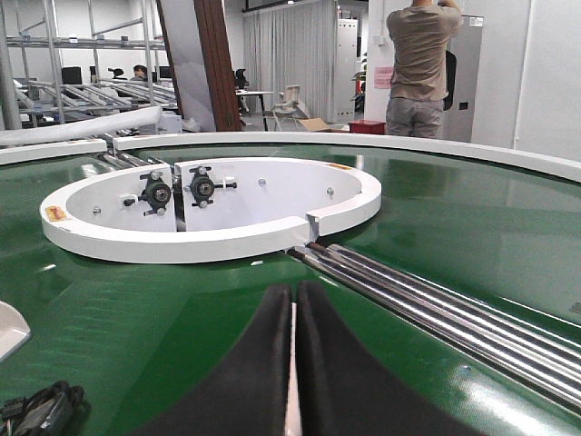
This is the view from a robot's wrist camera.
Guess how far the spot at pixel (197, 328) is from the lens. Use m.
Approx. 0.476 m.

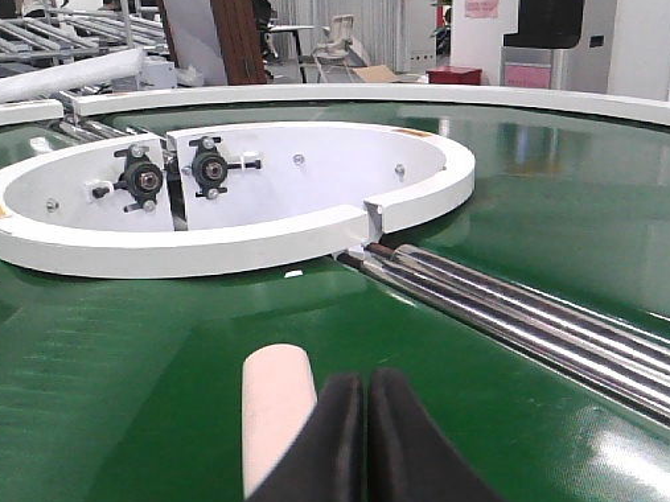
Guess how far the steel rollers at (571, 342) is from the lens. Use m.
Approx. 0.489 m.

